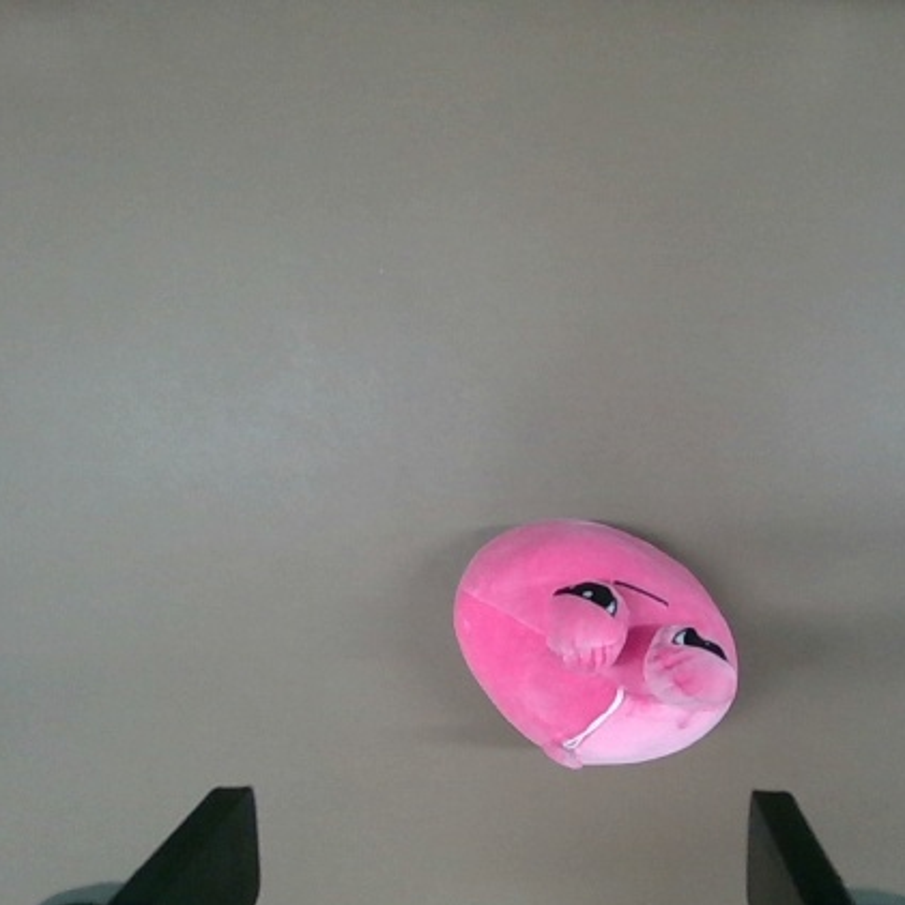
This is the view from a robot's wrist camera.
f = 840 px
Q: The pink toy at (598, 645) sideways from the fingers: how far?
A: My estimate is 0.032 m to the right.
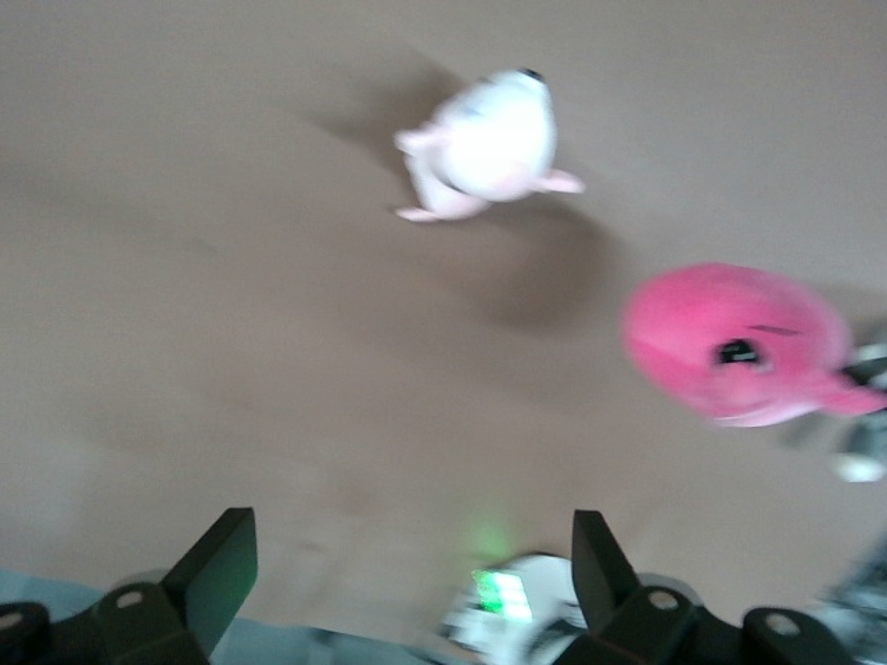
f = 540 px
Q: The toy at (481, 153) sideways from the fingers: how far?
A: My estimate is 0.038 m to the right.
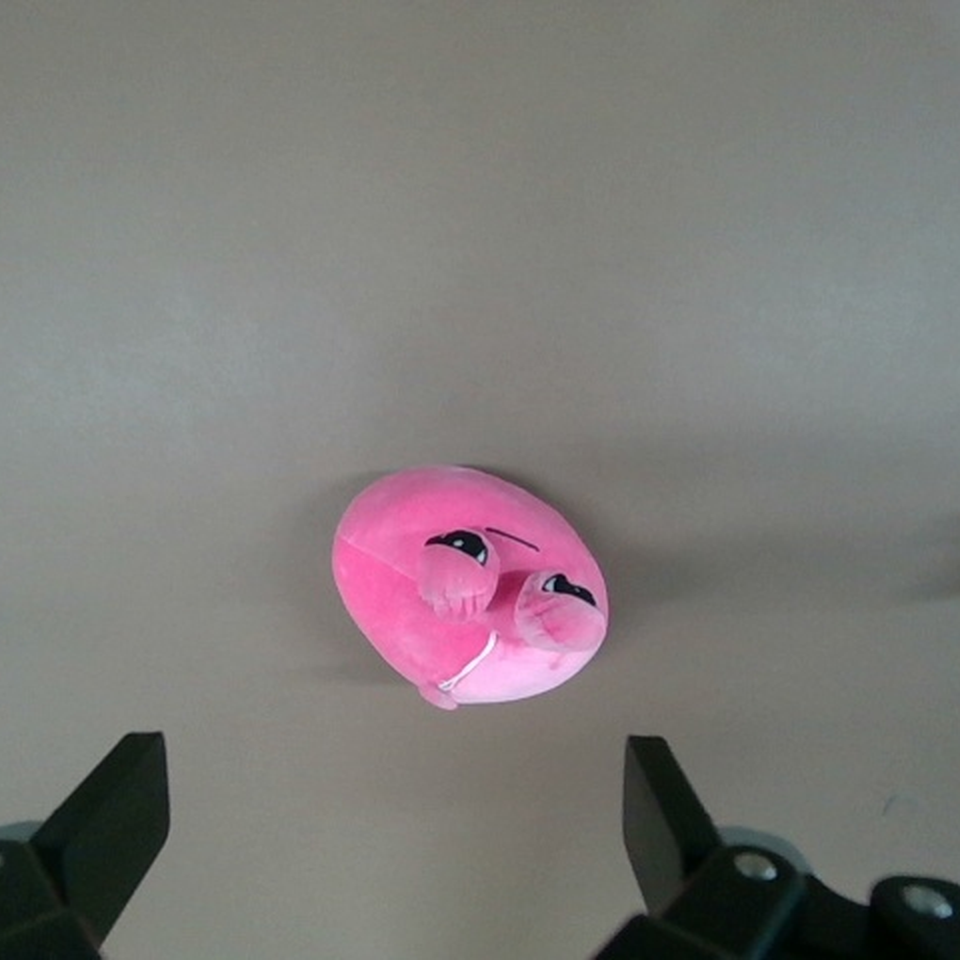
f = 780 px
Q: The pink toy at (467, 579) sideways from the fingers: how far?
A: My estimate is 0.022 m to the right.
